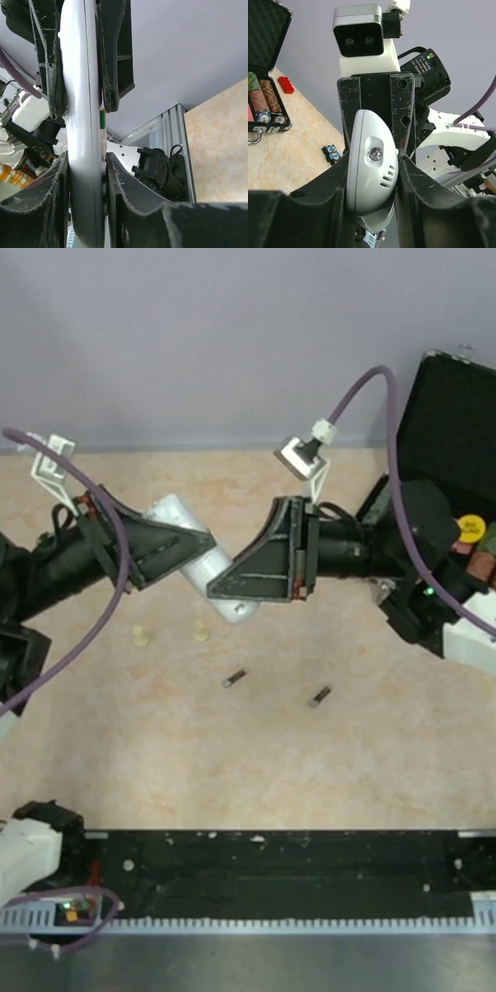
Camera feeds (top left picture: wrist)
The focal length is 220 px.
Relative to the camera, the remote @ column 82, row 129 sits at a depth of 11 centimeters.
